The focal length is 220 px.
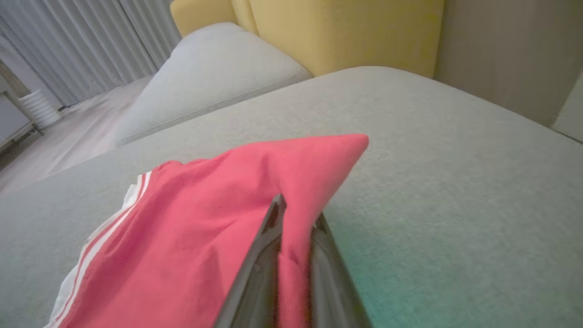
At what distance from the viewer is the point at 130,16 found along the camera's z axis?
265.7 centimetres

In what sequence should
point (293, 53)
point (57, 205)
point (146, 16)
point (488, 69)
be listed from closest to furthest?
point (57, 205) < point (488, 69) < point (293, 53) < point (146, 16)

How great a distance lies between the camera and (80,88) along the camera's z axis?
2.943 metres

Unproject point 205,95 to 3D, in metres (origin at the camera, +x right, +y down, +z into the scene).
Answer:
(-0.220, -0.220, 0.568)

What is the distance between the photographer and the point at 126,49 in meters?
2.844

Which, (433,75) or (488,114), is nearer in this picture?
(488,114)

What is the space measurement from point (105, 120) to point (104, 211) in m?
2.329

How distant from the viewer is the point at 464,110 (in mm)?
231

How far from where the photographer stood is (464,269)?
5.10 inches

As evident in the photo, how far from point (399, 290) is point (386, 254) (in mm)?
23

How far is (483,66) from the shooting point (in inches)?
19.32

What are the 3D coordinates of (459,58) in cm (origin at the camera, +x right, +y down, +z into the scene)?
(40.9, -30.2, 53.3)

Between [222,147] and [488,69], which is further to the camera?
[488,69]

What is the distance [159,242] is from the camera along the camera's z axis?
149 mm

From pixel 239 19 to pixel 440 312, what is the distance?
2.386 metres

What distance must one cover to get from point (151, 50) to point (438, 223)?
3846 millimetres

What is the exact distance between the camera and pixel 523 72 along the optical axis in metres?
0.424
